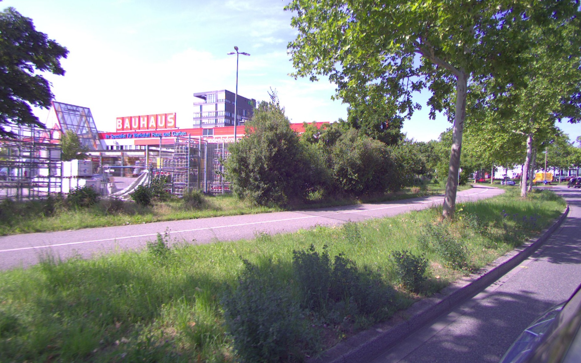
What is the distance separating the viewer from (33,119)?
12.8 metres

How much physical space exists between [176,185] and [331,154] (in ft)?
33.4

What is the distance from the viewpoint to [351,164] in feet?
55.1

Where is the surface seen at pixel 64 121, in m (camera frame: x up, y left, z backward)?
(11.94, 46.66, -62.91)

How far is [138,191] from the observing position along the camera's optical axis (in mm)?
14605

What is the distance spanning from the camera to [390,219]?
9279 millimetres

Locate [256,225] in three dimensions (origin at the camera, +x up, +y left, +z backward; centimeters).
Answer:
(-120, 95, -872)

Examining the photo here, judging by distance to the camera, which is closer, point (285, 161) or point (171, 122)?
point (285, 161)

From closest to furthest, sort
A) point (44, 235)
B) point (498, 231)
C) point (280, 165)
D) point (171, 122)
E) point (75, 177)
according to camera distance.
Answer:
1. point (44, 235)
2. point (498, 231)
3. point (280, 165)
4. point (75, 177)
5. point (171, 122)

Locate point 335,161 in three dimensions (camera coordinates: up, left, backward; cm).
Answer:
(101, -241, -1640)

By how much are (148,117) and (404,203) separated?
57298 millimetres

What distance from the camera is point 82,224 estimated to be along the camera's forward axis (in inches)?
316

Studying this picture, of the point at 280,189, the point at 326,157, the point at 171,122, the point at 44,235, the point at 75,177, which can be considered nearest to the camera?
the point at 44,235

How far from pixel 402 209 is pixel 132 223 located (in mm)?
10507

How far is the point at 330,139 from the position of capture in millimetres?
18658

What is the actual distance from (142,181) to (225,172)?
5.69m

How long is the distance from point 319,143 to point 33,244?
46.5 ft

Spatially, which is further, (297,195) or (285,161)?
(297,195)

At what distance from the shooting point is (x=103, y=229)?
784cm

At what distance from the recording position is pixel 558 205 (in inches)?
607

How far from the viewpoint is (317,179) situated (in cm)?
1432

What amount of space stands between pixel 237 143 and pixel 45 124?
9223mm

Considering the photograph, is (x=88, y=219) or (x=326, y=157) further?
(x=326, y=157)
